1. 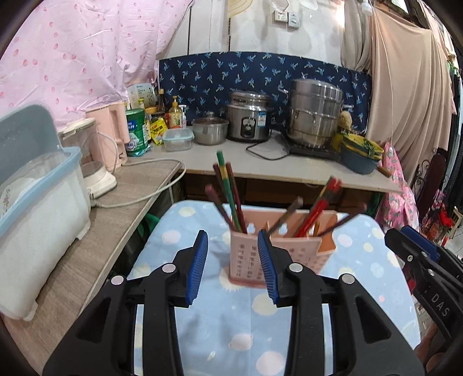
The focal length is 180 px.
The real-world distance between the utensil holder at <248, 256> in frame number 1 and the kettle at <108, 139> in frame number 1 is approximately fifty-six centimetres.
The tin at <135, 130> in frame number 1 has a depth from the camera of sixty-six centimetres.
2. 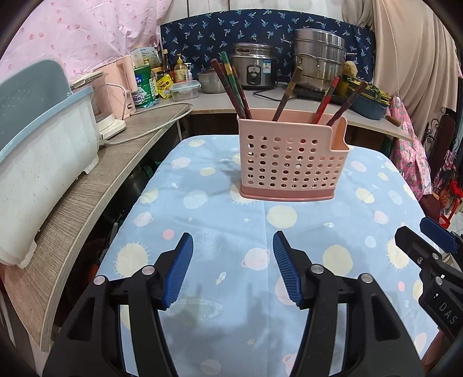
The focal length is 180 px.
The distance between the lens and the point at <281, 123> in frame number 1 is one hundred ten centimetres.
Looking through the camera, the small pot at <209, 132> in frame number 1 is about eighty-one centimetres away.
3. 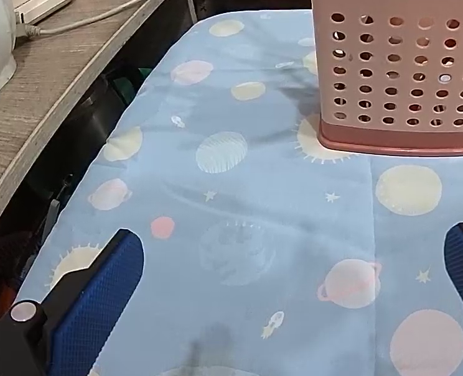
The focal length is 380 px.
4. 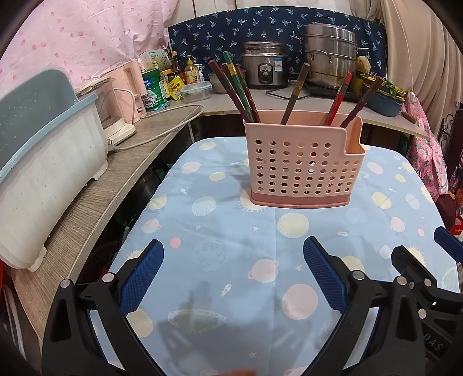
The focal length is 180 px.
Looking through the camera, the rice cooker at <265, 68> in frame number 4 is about seventy centimetres away.
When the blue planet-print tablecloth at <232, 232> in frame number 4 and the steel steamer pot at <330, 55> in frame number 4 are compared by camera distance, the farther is the steel steamer pot.
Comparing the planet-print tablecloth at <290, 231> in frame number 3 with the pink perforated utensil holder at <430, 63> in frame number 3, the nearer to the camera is the pink perforated utensil holder.
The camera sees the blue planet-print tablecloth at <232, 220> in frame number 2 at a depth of twenty-eight centimetres.
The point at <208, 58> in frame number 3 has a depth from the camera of forty-two centimetres.
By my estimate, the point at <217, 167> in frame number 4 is forty centimetres from the camera.
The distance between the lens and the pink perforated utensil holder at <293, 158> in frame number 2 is twenty-five centimetres.
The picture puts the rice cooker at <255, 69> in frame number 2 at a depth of seventy-three centimetres.
